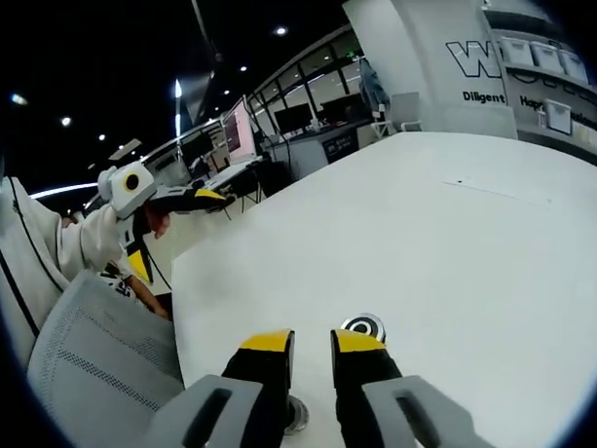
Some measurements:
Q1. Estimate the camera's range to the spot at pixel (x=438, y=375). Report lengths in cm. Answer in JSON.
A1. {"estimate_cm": 10.3}

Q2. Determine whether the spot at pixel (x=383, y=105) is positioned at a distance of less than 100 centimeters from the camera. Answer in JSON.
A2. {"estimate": false}

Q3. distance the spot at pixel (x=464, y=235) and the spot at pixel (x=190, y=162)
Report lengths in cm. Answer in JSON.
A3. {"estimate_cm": 410.5}

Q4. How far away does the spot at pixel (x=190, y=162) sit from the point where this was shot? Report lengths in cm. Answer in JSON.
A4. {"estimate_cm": 341.1}

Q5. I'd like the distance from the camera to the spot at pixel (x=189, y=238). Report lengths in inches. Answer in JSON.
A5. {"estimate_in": 115.2}

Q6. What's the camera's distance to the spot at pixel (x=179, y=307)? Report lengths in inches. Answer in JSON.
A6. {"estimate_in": 12.2}

